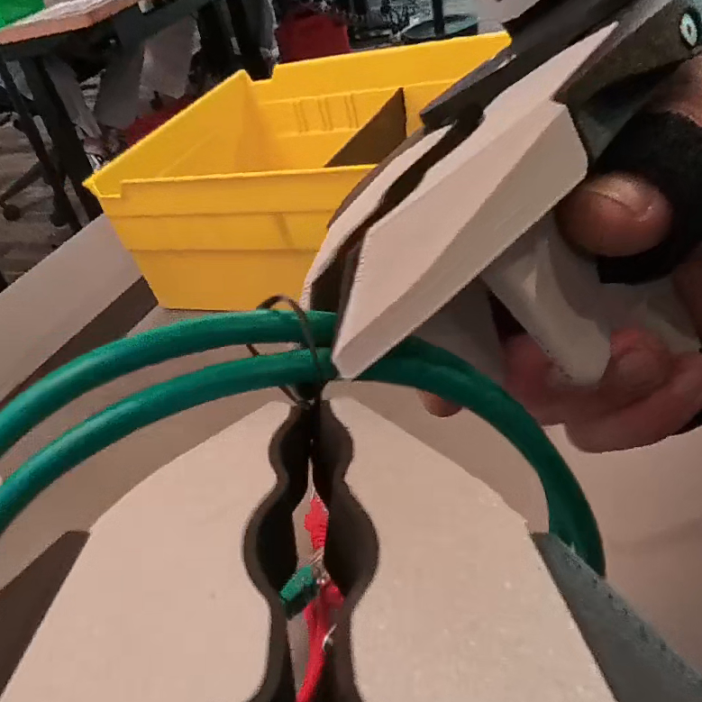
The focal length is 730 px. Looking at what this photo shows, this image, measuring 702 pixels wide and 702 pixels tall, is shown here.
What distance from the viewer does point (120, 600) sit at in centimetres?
7.9

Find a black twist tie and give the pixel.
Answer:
(310, 342)

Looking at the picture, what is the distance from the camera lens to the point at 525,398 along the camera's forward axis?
207 mm

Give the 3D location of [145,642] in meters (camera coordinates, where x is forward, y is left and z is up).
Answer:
(0.073, 0.022, -0.032)

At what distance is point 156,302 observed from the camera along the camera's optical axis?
0.564m

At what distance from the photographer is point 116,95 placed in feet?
9.524

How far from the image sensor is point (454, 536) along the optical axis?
0.299ft

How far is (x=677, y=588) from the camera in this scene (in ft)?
0.878

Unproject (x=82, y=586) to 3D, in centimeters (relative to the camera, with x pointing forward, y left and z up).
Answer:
(8.1, 3.2, -2.8)

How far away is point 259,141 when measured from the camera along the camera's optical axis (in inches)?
25.92

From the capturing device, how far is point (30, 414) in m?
0.129
